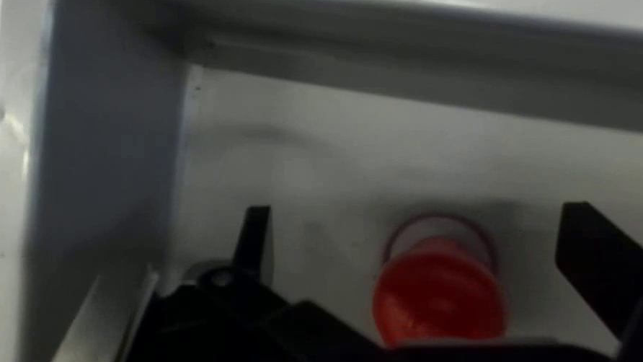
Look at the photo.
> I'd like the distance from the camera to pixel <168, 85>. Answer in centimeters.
19.2 cm
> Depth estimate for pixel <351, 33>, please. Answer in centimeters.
16.2 cm
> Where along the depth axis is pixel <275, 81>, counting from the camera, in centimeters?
19.3 cm
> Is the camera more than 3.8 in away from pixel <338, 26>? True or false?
True
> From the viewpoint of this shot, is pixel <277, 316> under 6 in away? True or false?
True
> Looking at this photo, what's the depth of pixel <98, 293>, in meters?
0.107 m
